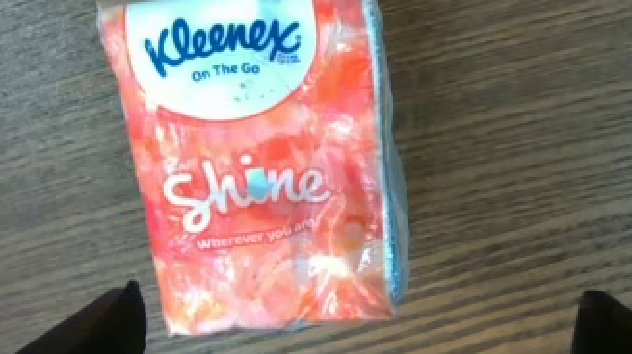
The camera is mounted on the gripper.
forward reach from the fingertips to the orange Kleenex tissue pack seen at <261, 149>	3.6 centimeters
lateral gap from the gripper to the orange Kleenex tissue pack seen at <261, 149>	1.9 centimeters to the left
